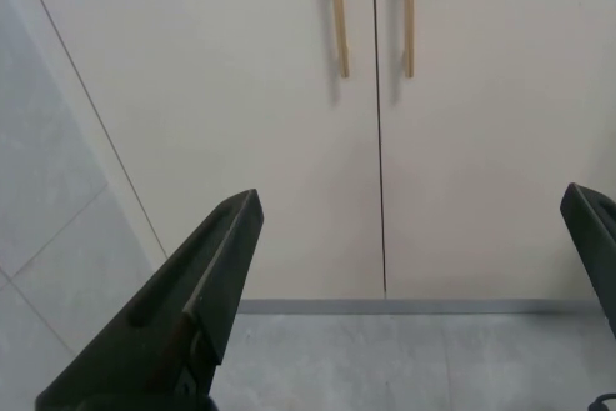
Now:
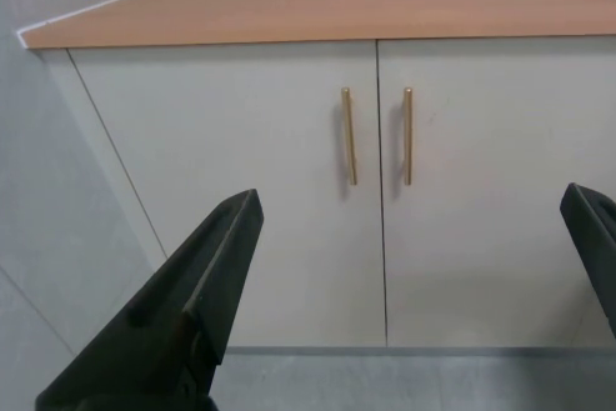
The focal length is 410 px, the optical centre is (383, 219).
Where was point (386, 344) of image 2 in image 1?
[384, 296]
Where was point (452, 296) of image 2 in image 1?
[460, 234]
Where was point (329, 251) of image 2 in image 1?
[318, 175]
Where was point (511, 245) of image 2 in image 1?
[529, 166]
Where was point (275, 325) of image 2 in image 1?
[259, 272]
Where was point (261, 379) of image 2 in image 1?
[246, 338]
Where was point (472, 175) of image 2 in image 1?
[485, 70]
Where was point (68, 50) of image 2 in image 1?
out of view
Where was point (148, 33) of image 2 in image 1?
out of view
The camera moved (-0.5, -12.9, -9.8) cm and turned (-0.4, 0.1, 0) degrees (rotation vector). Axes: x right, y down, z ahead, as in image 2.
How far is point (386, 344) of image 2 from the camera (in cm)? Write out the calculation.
Match in image 1: (384, 296)
Lens distortion: small
With the camera's turn undone = (384, 296) rotated by (0.4, -0.1, 0) degrees = (383, 293)
Disparity in y = 293 − 344 = -51 px
Pixels from centre = 293 − 219 = 74 px
Depth = (focal length × move down − pixels from centre × move ahead) ÷ disparity = (410 × (-12.9) − 74 × (-9.8)) ÷ (-51) = (-5289 − (-725.2)) ÷ (-51) = -4563.8 ÷ (-51) = 89.5 cm
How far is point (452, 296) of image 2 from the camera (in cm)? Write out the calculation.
Match in image 1: (460, 234)
Lens distortion: small
With the camera's turn undone = (460, 234) rotated by (0.4, -0.1, 0) degrees = (459, 231)
Disparity in y = 231 − 296 = -65 px
Pixels from centre = 231 − 219 = 12 px
Depth = (focal length × move down − pixels from centre × move ahead) ÷ disparity = (410 × (-12.9) − 12 × (-9.8)) ÷ (-65) = (-5289 − (-117.6)) ÷ (-65) = -5171.4 ÷ (-65) = 79.6 cm
